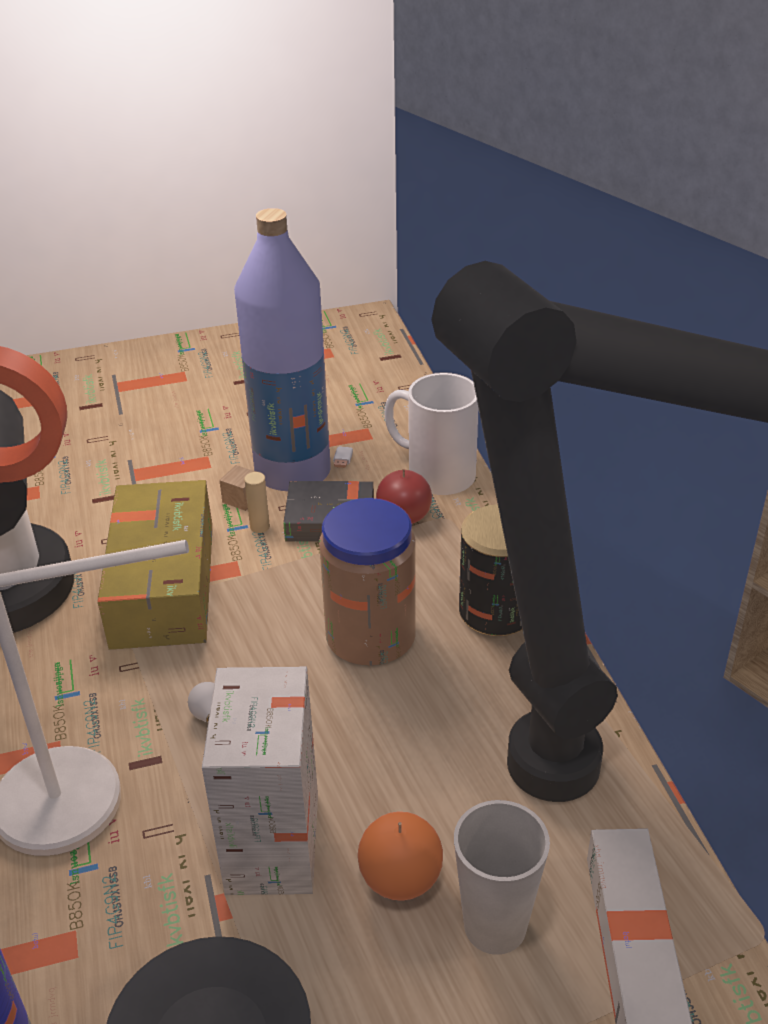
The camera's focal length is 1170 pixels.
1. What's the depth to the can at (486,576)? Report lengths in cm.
Approx. 108.2 centimeters
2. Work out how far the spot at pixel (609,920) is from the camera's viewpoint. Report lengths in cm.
Approx. 84.9 centimeters
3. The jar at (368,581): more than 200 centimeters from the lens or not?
Nope
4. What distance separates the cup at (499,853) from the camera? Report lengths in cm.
Approx. 87.6 centimeters
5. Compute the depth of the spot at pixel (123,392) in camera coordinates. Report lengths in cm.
Approx. 148.0 centimeters
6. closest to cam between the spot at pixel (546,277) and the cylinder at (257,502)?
The cylinder at (257,502)
